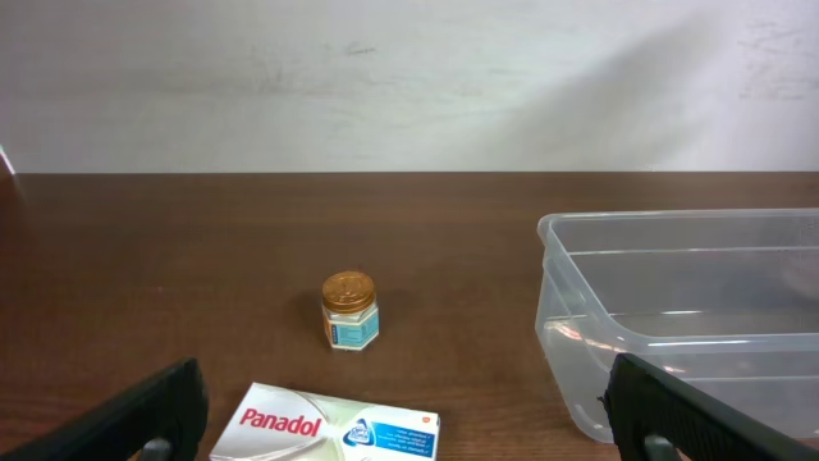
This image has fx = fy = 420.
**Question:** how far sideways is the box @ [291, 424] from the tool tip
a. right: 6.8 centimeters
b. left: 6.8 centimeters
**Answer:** b

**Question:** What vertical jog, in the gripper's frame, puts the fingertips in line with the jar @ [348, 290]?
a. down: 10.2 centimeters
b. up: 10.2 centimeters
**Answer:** a

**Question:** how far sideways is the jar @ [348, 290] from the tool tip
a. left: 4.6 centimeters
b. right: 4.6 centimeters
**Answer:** a

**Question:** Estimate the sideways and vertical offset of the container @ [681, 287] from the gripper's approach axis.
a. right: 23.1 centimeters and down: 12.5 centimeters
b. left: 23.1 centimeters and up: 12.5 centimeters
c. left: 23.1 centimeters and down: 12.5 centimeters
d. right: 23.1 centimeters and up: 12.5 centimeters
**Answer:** a

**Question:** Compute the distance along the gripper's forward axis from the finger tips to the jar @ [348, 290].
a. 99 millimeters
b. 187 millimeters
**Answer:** b

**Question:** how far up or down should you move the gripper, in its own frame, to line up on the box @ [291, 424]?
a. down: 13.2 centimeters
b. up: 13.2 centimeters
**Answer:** a

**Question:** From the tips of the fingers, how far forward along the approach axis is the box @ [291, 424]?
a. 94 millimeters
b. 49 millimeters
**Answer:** a

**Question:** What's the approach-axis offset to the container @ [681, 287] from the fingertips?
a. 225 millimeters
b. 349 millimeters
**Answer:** a

